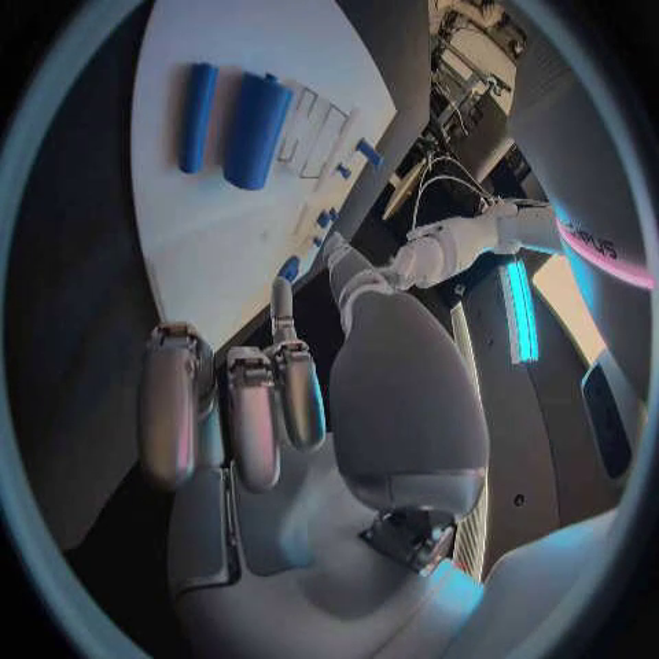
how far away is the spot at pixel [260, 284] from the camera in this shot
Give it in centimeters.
The depth is 30.2cm.
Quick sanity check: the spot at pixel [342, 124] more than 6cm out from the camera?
yes
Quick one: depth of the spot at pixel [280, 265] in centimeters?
Depth: 32.5cm.
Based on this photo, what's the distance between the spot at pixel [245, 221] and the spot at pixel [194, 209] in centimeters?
Straight line: 6.5cm.
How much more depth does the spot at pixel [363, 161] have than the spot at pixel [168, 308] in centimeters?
Estimated 15.6cm.
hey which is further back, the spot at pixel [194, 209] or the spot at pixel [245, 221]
My answer is the spot at pixel [245, 221].
